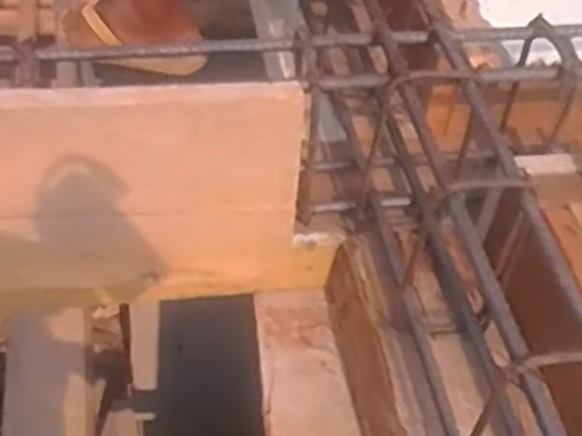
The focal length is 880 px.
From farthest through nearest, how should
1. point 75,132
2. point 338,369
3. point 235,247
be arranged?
point 338,369 → point 235,247 → point 75,132

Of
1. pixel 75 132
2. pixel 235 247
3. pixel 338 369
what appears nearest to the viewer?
pixel 75 132

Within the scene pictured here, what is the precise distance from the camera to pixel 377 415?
614 mm

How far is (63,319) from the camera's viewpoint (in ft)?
5.857

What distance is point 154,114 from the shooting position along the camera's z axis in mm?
535

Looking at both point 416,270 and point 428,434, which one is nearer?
point 428,434

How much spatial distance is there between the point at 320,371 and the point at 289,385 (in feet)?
0.097

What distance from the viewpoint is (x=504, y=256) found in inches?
26.03

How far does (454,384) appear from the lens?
614 millimetres

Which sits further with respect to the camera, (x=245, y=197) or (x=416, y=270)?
(x=416, y=270)

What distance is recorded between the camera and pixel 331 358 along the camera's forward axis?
70.5cm

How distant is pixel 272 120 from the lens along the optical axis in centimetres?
55.9

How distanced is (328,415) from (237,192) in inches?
7.74

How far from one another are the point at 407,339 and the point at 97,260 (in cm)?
22.7

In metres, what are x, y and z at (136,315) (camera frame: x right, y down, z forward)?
(-0.499, 0.317, 2.810)

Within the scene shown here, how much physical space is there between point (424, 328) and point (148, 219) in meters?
0.210

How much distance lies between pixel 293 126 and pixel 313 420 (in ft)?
0.771

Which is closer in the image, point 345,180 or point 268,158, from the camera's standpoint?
point 268,158

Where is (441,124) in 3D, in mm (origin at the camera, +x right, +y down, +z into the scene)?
(128, -79, 760)

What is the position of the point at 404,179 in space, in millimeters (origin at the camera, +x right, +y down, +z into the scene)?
(95, -32, 745)

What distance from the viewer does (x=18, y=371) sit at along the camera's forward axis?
176.8 cm

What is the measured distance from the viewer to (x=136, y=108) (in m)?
0.533

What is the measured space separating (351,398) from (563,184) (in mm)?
222
